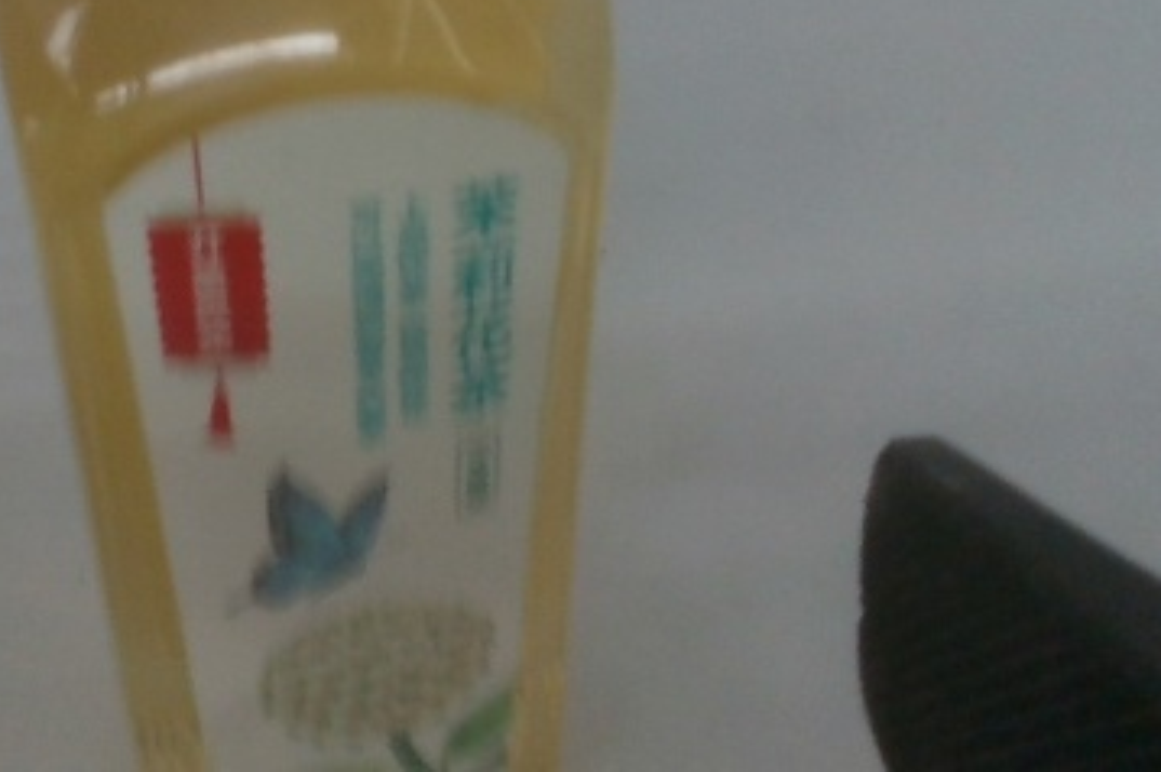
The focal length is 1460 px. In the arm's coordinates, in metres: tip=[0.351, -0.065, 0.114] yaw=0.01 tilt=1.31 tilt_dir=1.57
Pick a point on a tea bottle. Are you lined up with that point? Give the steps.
Tea bottle: pixel (293, 254)
Spot straight below the gripper: below the image
Gap right in the image ~ -0.011 m
Gap up in the image ~ 0.026 m
Image right, in the arm's axes = (cos(yaw), sin(yaw)) = (cos(0.01), sin(0.01)) = (1.000, 0.010)
Image up, in the arm's axes = (-sin(yaw), cos(yaw)) = (-0.010, 1.000)
Move = gap right * image right + gap up * image up = -0.011 * (1.000, 0.010) + 0.026 * (-0.010, 1.000) = (-0.011, 0.026) m
New position = tip + move = (0.351, -0.065) + (-0.011, 0.026) = (0.340, -0.039) m
Length of the move = sqrt((-0.011)**2 + 0.026**2) = 0.028 m
Lined up (within 0.02 m)? 0.028 >= 0.02, so no
